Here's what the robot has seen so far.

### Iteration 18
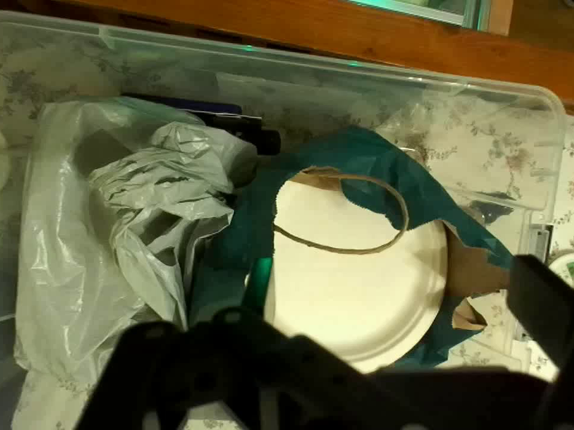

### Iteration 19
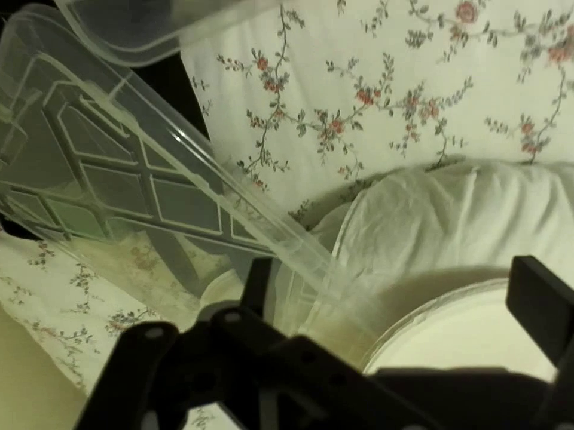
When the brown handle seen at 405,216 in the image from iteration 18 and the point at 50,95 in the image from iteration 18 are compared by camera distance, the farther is the point at 50,95 in the image from iteration 18.
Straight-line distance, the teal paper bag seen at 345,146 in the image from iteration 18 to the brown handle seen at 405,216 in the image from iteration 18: 98 millimeters.
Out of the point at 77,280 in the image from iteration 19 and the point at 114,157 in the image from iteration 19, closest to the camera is the point at 114,157 in the image from iteration 19.
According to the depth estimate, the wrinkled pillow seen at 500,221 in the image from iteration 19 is 429 millimeters from the camera.
